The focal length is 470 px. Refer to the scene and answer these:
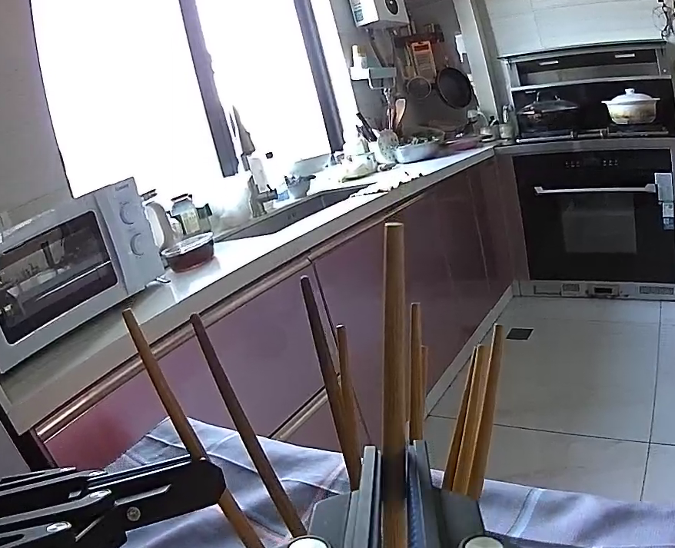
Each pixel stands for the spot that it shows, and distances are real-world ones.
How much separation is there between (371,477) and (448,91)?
282.6 centimetres

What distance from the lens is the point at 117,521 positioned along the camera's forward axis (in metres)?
0.116

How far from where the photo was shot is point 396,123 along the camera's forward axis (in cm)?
230.0

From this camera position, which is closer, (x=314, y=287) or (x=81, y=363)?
(x=81, y=363)

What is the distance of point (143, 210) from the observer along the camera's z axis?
3.372 feet

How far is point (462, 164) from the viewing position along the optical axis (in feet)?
6.127

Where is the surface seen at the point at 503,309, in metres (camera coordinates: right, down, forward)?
(0.843, 0.168, 2.293)

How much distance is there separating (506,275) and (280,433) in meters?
1.648

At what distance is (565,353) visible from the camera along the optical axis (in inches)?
69.23

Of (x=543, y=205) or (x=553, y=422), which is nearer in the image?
(x=553, y=422)

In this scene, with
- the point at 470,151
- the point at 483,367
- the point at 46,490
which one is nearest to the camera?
the point at 46,490

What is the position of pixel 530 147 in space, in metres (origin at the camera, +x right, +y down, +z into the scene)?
(0.895, -0.626, 2.062)

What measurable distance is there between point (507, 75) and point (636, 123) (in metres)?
0.867

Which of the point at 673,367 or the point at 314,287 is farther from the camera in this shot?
the point at 673,367

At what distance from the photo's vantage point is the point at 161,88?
1599mm

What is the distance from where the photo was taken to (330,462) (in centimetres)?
41.7

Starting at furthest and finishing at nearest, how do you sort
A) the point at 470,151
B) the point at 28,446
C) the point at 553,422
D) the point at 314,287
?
the point at 470,151
the point at 553,422
the point at 314,287
the point at 28,446

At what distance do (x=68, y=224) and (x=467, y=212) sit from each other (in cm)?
152.2

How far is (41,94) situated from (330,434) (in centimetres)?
130.1

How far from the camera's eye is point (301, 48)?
7.413ft

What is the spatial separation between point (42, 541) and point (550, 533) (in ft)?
1.036

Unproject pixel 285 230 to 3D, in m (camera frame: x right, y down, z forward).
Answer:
(-0.135, -0.113, 1.225)

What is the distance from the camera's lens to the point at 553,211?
83.31 inches
